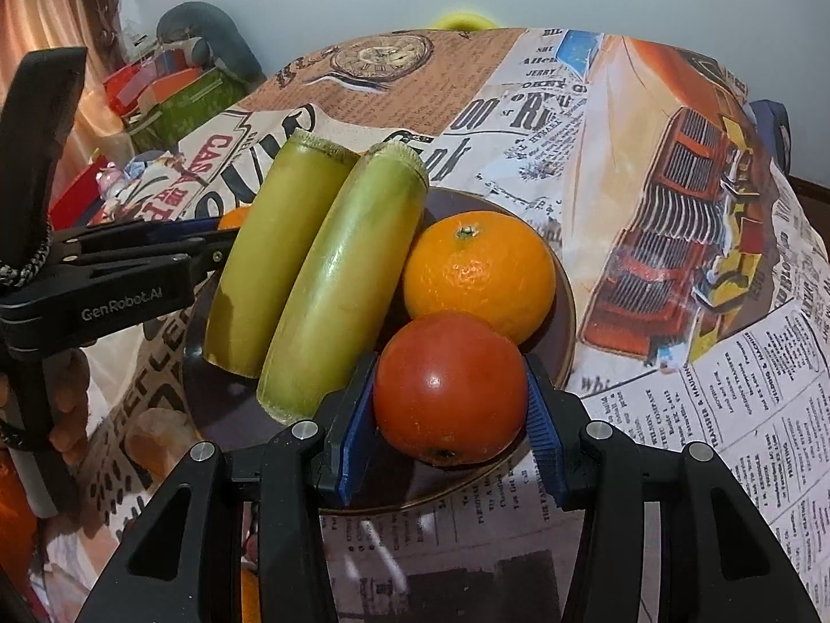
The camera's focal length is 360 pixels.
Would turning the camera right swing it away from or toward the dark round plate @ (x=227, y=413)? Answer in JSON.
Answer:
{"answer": "away from"}
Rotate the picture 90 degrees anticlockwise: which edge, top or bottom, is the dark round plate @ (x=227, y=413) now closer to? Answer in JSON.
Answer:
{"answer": "bottom"}
